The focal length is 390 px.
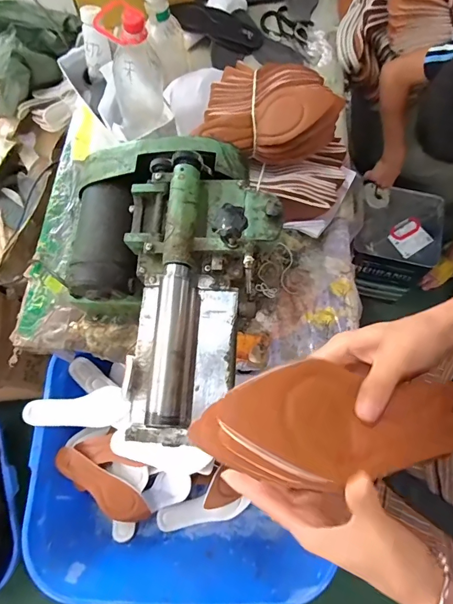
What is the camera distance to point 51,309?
73.8cm

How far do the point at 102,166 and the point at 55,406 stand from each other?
500 mm

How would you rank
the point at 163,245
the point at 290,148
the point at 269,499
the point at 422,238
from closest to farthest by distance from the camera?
1. the point at 269,499
2. the point at 163,245
3. the point at 290,148
4. the point at 422,238

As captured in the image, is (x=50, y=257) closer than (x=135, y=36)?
No

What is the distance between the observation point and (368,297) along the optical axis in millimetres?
1359

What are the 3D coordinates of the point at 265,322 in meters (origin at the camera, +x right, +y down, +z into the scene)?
(0.068, 0.035, 0.694)

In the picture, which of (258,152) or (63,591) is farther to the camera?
(63,591)

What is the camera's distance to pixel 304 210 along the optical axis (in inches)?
26.81

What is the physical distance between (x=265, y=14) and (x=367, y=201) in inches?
21.57

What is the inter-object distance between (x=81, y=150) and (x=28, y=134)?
696 millimetres

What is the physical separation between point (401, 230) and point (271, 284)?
59.4 cm

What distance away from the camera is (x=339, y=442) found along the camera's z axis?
0.860 feet

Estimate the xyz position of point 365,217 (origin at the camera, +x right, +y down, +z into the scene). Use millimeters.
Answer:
(404, -246, 1132)

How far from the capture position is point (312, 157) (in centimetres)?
70.3

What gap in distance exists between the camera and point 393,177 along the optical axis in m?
0.963

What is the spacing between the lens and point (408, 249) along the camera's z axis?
108.7cm

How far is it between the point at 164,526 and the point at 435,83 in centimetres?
96.3

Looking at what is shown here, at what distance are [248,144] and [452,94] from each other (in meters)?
0.313

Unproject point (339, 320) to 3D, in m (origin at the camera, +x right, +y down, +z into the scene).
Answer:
(0.197, 0.031, 0.687)

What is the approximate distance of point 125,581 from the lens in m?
0.775

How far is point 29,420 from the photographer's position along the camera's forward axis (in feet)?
2.592

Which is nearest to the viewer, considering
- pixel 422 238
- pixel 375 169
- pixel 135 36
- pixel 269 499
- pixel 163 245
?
pixel 269 499

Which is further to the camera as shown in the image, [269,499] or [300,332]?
[300,332]
